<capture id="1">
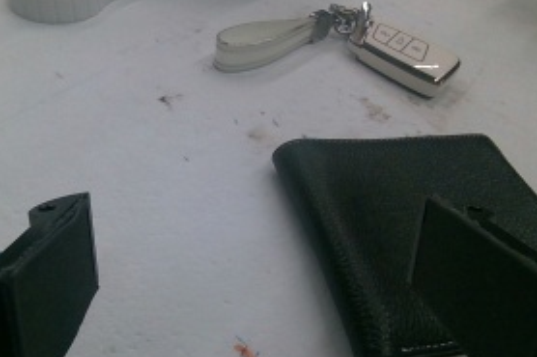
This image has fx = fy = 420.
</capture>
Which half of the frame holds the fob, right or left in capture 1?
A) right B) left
A
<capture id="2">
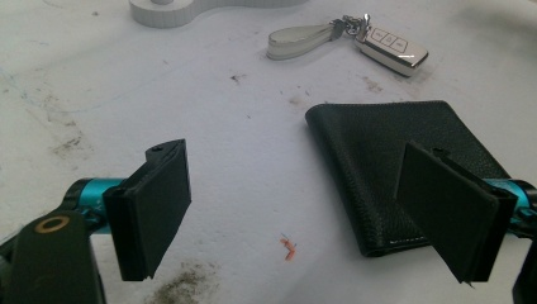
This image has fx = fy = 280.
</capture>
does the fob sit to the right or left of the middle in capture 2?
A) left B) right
B
